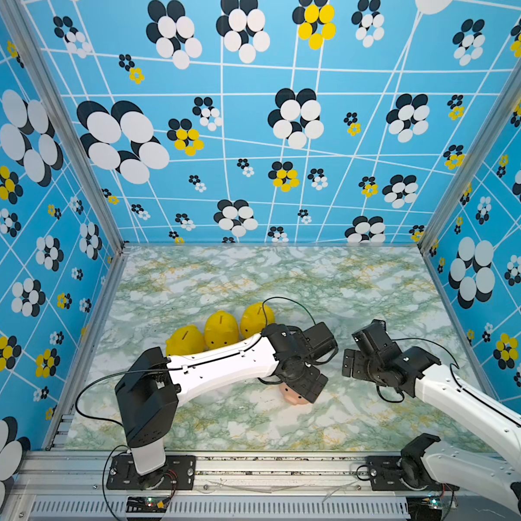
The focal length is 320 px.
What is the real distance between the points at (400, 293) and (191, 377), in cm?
86.6
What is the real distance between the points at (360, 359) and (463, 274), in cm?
55.3
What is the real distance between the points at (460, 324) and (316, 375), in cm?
66.4
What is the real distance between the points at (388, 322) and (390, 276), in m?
0.194
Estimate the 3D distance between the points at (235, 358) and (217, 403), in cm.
41.5
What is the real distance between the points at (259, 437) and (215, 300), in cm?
44.3
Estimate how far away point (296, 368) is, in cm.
57.9
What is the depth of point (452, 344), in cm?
96.7
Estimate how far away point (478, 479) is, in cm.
52.5
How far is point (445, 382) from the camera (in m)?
0.533
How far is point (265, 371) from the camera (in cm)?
53.7
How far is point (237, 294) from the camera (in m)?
1.088
